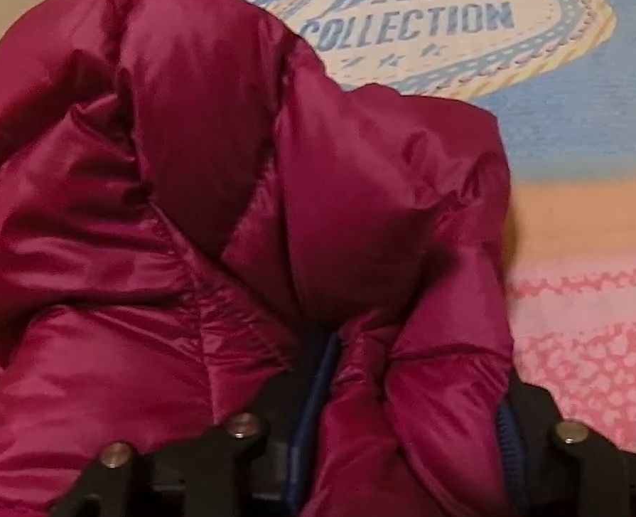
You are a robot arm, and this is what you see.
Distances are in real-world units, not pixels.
Input: Tell me how far it is between the spot at [176, 375] and the spot at [571, 476].
Output: 8.9 centimetres
Input: What's the depth to the spot at [176, 375]?
Output: 10.1 centimetres
Input: Is the spot at [143, 271] farther from the camera than the spot at [571, 476], or is it the other way around?
Output: The spot at [143, 271]
Input: Camera distance of the spot at [590, 17]?
Output: 22.7 centimetres
Input: Identify whichever of the spot at [590, 156] and the spot at [498, 65] lies farther from the camera.
Output: The spot at [498, 65]
Input: Let me check the distance from the spot at [362, 454] to the spot at [590, 156].
Output: 15.0 centimetres
Input: Camera-to-spot at [362, 454] range?
Output: 8.0 centimetres
Input: Report the point-to-point distance between the spot at [143, 271] and the spot at [498, 65].
Output: 21.7 centimetres
